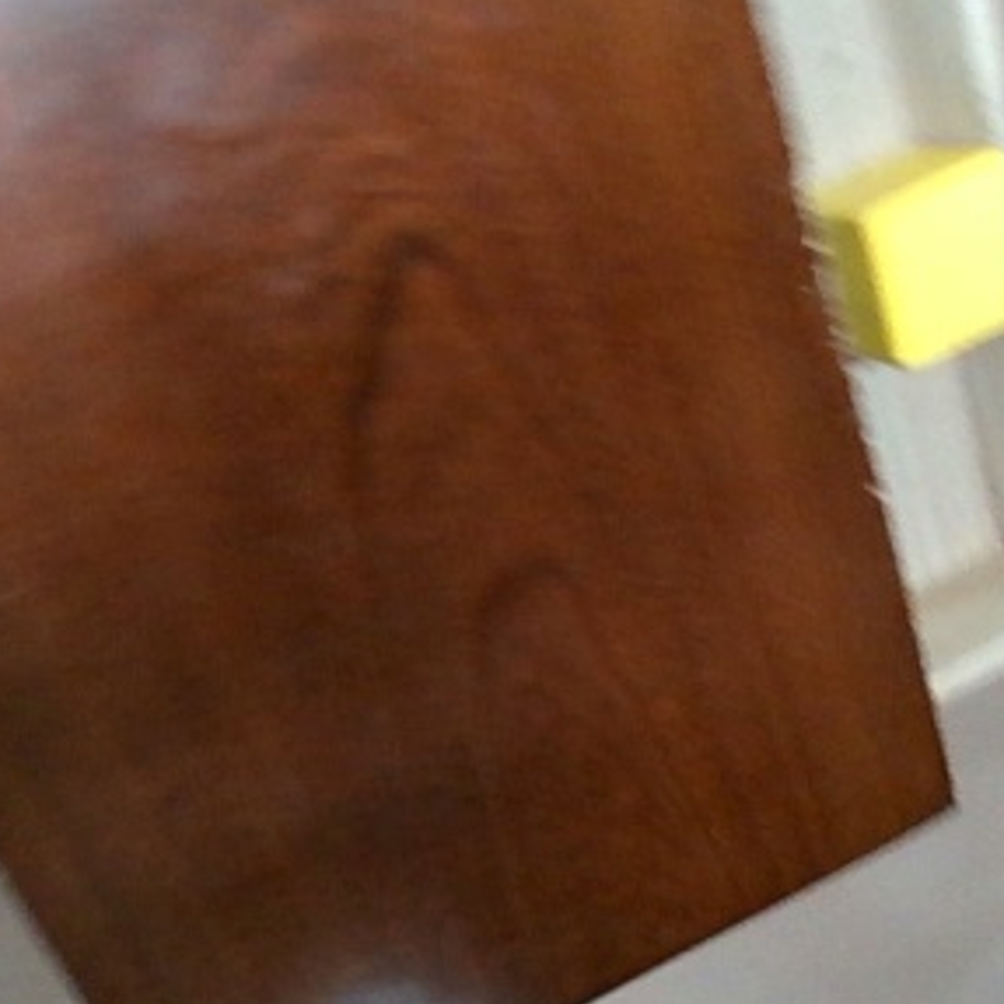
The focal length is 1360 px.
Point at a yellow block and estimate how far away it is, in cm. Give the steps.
Location: (928, 232)
Opposite edges: (909, 156), (958, 353)
Size in pixels = sqrt((958 - 909)^2 + (353 - 156)^2) = 203 px
True size ≈ 6.2 cm
Distance from the camera = focal length * true size / size in pixels = 1360 * 6.2 / 203 = 41.5 cm
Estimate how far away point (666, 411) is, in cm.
34.5
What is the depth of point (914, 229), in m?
0.393
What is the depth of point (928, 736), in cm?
40.1
